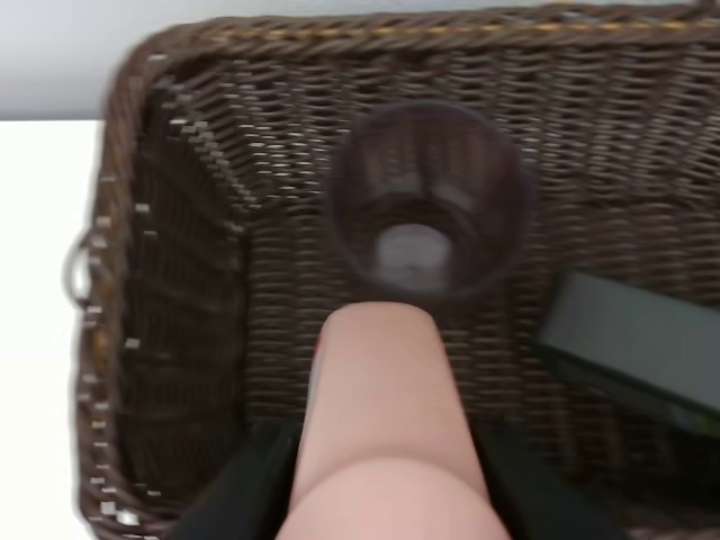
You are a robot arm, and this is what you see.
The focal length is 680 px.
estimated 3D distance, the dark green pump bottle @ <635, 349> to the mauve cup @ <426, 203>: 12 cm.
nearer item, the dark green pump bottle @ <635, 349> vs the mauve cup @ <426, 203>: The dark green pump bottle.
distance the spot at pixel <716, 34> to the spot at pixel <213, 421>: 24 cm.
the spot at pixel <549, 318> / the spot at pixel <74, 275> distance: 23 cm.
